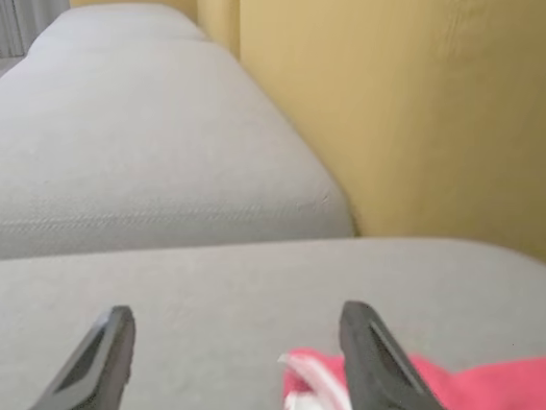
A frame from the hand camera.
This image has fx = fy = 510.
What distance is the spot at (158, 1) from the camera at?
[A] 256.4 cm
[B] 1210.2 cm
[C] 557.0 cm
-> A
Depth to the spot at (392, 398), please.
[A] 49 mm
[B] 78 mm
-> B
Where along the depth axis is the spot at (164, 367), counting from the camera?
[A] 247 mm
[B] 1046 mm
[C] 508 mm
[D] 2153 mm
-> A
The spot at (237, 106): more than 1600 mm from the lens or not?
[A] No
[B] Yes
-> A
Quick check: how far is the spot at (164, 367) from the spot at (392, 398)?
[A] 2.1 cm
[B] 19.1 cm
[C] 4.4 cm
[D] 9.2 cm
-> B
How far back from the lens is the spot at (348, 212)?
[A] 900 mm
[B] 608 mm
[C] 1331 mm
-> B
